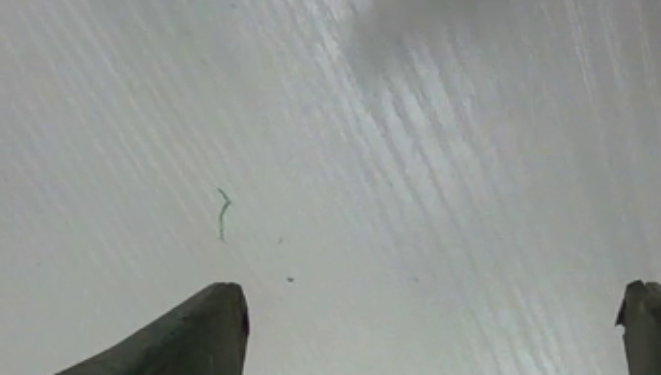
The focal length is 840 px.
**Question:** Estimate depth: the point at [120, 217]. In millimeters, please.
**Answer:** 223 mm from the camera.

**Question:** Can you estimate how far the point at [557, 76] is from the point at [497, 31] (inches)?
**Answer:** approx 0.6 in

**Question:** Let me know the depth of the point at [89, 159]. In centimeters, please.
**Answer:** Its depth is about 21.4 cm.

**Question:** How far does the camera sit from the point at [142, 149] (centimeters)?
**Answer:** 20.8 cm or so.

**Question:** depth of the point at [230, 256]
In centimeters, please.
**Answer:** Close to 22.1 cm.

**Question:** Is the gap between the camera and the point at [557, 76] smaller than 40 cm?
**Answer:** yes

